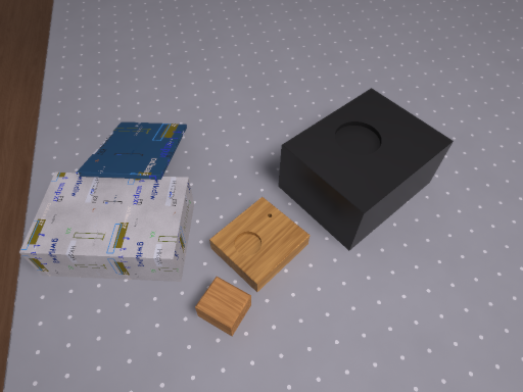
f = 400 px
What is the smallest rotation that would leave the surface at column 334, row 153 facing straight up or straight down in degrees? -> 0 degrees
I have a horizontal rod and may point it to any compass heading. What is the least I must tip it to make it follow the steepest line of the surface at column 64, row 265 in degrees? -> 90 degrees
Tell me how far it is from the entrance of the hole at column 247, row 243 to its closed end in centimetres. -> 0.5 cm
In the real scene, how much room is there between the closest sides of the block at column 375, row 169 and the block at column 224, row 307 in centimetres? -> 10.3 cm
